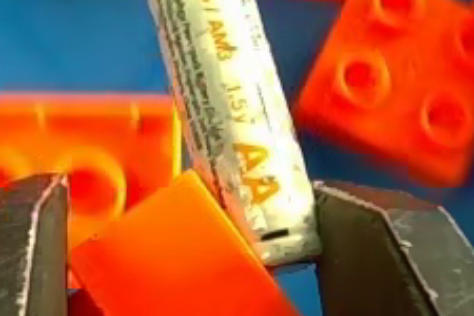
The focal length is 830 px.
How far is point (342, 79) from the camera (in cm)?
13.7
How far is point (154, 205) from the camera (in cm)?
9.7
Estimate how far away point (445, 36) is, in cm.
14.3
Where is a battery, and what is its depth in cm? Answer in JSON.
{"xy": [245, 150], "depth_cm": 10.6}
